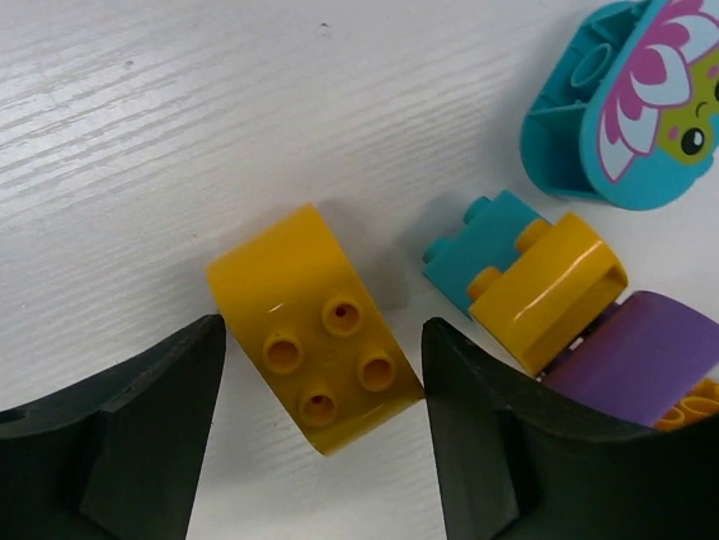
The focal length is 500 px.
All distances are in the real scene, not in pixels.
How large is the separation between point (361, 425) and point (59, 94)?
0.389 ft

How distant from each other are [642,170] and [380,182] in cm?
6.9

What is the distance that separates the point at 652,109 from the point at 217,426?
15.1 centimetres

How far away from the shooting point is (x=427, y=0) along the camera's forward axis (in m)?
0.140

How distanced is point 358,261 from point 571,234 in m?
0.063

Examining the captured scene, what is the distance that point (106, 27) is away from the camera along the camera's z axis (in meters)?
0.125

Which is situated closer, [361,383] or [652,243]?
[361,383]

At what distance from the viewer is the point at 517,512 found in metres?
0.069

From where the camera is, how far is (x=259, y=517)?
165 millimetres

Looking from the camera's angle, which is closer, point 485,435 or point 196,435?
point 485,435

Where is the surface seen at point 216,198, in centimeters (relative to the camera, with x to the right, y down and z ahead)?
(-4.1, -2.0, 14.0)

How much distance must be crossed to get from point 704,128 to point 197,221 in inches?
5.44

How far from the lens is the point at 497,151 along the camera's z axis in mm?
153

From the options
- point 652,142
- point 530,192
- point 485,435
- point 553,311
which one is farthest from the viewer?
point 530,192

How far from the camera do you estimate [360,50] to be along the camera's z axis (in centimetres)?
13.9

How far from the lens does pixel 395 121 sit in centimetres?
14.5

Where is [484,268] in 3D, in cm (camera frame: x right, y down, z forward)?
(3.0, 0.0, 12.0)

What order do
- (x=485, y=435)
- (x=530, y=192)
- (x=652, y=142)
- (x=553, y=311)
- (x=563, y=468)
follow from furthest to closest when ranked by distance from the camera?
(x=530, y=192)
(x=652, y=142)
(x=553, y=311)
(x=485, y=435)
(x=563, y=468)

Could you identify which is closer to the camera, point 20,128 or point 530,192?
point 20,128

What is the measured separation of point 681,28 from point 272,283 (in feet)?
0.390

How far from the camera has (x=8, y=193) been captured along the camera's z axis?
0.128 meters

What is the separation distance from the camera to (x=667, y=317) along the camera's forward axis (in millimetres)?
104

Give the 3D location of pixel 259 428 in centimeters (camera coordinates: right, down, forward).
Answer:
(-3.2, 5.1, 15.7)
